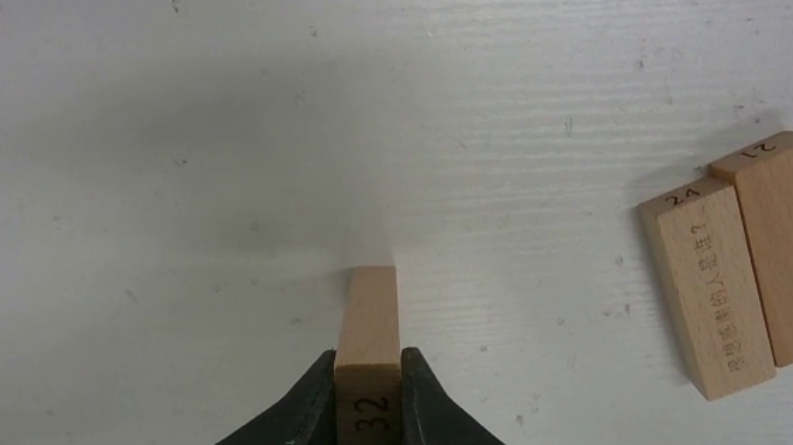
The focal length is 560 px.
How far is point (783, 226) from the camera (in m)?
0.169
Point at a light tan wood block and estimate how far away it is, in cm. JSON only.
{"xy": [695, 227], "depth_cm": 16.9}
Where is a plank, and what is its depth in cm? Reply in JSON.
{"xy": [366, 368], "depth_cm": 12.5}
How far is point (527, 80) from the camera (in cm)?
16.4
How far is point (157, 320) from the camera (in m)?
0.195
